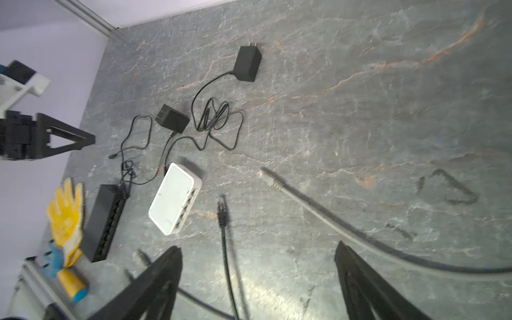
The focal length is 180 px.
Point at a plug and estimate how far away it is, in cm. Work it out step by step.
Location: (248, 61)
Edge pixels: (236, 59), (259, 66)
Size in the image = √((259 - 236)² + (66 - 59)²) = 24 px
True size ≈ 4.1 cm
Distance from the camera = focal length × true size / size in the image = 180 × 4.1 / 24 = 30.7 cm
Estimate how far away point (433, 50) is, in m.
0.222
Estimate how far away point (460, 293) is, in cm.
17.5
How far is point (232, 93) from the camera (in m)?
0.337
